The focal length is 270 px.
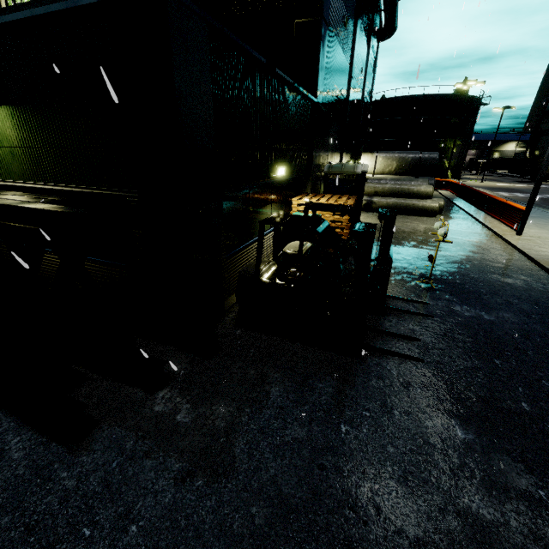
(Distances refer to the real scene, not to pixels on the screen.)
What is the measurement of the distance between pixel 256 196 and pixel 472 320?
19.6 ft

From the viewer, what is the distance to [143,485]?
2.93m

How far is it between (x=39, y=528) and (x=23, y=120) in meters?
6.43

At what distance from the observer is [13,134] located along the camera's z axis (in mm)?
5430

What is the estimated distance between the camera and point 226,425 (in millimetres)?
3611

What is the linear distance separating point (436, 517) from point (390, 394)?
5.07 feet

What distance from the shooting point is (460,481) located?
9.96 ft

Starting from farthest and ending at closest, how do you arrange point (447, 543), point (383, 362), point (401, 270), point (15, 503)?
point (401, 270) → point (383, 362) → point (15, 503) → point (447, 543)

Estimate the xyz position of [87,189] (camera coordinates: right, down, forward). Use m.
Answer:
(-3.56, -1.63, 5.24)

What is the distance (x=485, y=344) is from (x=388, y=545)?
4263 mm

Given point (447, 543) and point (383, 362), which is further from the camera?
point (383, 362)

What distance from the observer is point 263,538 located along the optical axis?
2.55 meters

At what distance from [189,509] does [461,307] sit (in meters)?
6.77

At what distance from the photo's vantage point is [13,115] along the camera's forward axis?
5.24 meters

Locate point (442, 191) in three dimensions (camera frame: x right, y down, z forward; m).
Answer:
(17.27, -8.52, 28.27)

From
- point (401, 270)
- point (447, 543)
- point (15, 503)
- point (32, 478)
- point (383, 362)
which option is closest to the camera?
point (447, 543)

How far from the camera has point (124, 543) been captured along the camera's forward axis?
2.50 meters

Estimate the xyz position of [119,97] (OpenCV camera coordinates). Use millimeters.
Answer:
(-2410, -2758, 4273)

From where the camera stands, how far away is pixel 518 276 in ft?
27.6

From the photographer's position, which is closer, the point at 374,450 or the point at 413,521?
the point at 413,521

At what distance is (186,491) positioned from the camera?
2896 millimetres

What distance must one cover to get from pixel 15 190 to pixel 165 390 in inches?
237

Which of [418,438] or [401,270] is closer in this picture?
[418,438]
